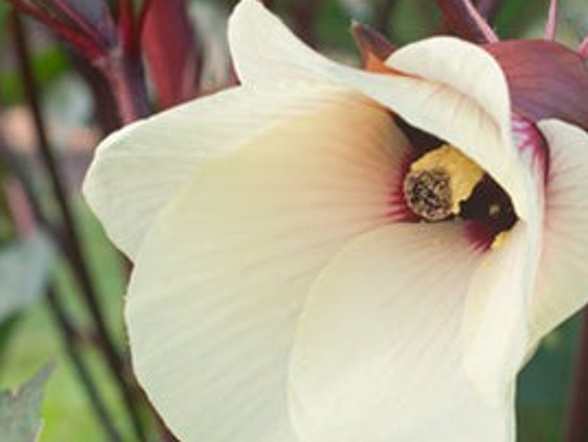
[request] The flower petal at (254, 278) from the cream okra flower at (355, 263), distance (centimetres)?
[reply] 1.7 centimetres.
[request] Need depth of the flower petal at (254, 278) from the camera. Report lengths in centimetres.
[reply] 47.6 centimetres.
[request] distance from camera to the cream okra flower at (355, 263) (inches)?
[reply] 18.7 inches.
